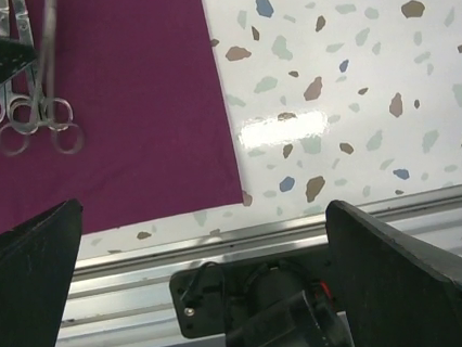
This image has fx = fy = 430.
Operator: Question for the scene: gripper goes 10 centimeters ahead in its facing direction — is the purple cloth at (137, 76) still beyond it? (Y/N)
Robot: Y
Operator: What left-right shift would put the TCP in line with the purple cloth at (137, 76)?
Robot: 58 millimeters to the left
